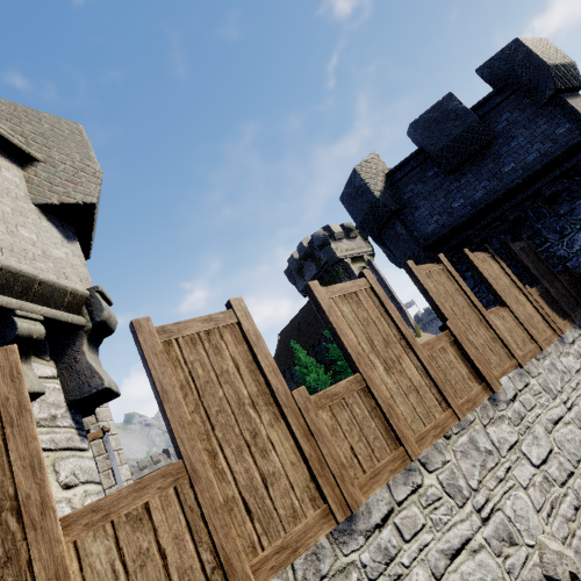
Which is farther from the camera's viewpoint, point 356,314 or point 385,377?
point 356,314

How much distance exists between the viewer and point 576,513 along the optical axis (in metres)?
4.39

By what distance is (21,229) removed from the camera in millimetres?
4533

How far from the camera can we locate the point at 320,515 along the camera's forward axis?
9.96 ft

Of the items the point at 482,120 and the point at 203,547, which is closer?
the point at 203,547

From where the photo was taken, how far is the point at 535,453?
4.65 meters

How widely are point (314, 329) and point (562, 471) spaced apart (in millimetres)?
37034

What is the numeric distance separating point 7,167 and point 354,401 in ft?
17.2

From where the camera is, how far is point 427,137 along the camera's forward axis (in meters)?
9.99

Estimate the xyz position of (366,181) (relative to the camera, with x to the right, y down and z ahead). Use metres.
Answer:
(2.24, -3.15, 10.63)

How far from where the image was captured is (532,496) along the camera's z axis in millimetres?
4220

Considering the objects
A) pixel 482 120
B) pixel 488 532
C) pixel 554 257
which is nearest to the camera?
pixel 488 532

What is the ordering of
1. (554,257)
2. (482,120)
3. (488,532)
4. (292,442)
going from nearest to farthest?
(292,442) → (488,532) → (554,257) → (482,120)

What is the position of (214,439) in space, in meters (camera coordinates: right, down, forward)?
(-0.60, 1.19, 3.02)

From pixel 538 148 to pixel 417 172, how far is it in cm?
300

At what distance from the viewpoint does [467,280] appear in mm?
9996

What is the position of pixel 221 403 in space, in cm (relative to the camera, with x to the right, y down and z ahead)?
(-58, 96, 321)

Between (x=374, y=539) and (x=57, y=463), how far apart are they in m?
3.15

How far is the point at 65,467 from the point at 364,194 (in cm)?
940

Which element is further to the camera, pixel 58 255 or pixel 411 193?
pixel 411 193

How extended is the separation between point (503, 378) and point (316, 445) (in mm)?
3451

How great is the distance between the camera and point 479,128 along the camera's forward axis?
31.1 feet

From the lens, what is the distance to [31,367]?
13.3 ft
